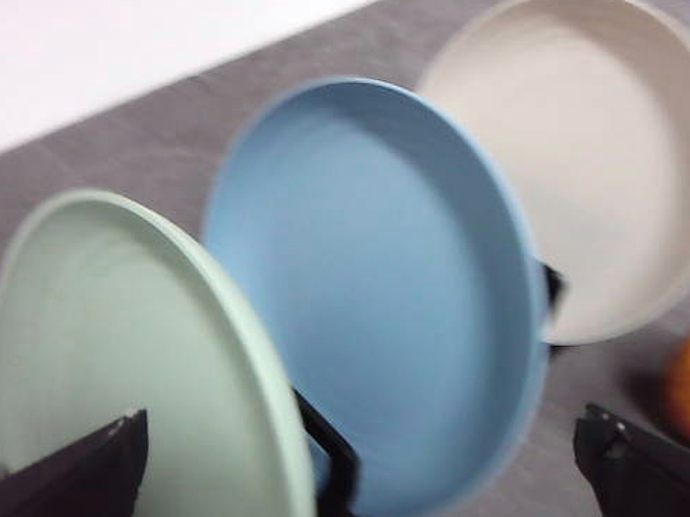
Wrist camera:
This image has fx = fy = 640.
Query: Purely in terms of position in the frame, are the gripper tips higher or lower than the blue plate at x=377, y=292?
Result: lower
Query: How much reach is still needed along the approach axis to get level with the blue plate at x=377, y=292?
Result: about 17.7 centimetres
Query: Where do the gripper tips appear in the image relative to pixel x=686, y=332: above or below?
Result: below
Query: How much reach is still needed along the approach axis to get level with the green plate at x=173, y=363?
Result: about 10.9 centimetres
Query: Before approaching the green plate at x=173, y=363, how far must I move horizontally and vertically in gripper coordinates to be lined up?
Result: left: 7.5 centimetres and down: 3.8 centimetres
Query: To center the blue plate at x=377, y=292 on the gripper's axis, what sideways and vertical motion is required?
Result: right: 0.6 centimetres and down: 3.4 centimetres
